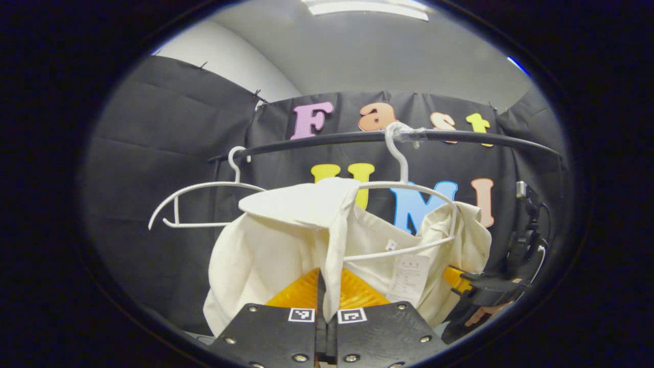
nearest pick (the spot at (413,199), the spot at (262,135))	the spot at (413,199)
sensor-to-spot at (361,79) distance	1.991 m
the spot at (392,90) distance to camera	0.868 m
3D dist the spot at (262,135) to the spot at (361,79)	2.043 m
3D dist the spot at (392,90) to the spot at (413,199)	0.836 m
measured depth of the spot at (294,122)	1.022 m
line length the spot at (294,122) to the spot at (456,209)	1.074 m
